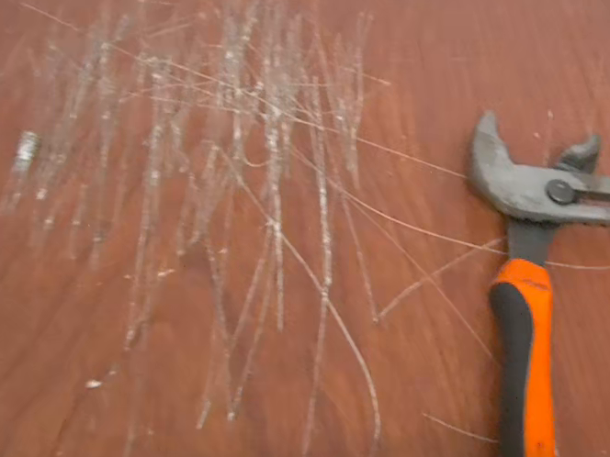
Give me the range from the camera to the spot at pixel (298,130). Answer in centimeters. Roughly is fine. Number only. 24
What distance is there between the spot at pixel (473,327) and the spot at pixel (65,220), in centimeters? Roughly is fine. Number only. 13
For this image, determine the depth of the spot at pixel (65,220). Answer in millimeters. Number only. 211
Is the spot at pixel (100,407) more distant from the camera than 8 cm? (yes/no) Yes
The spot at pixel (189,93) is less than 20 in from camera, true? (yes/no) Yes
